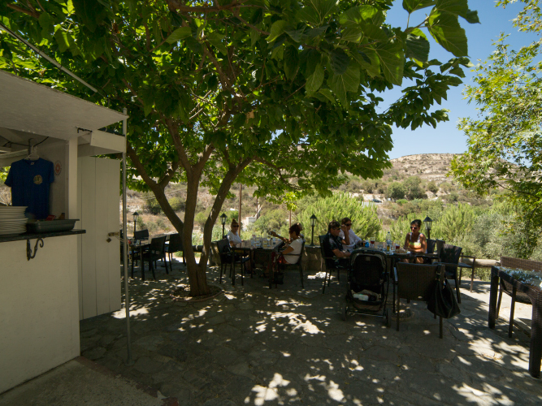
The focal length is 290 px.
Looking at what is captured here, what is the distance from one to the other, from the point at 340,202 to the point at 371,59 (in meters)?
11.8

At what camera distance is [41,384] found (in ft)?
7.82

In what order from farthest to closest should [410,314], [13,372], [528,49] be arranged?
[528,49] → [410,314] → [13,372]

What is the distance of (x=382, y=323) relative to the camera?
416cm

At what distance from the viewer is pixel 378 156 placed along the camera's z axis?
11.4 feet

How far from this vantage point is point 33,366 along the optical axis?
8.13 ft

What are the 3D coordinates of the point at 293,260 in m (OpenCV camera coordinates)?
(0.46, 1.15, 5.74)

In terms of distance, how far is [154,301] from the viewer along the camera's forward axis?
5013mm

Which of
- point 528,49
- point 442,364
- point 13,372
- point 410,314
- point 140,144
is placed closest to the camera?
point 13,372

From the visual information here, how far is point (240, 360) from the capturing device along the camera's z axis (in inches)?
124

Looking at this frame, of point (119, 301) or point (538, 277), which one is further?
point (119, 301)

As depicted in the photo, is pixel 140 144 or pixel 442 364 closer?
pixel 442 364

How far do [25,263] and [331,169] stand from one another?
4.54 m

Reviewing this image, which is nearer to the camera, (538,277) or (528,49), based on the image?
(538,277)

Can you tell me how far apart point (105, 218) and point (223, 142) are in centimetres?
233

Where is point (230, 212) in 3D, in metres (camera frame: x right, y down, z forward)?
(-3.40, 0.79, 23.88)

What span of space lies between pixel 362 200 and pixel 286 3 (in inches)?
491

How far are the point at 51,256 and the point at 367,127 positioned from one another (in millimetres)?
3365

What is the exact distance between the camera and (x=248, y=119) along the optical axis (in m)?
3.09

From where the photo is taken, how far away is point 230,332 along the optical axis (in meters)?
3.81

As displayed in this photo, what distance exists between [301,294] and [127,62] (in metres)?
4.64

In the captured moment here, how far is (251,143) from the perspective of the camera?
4436mm

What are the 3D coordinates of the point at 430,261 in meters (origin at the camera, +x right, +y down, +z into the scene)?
(3.12, 1.14, 5.62)
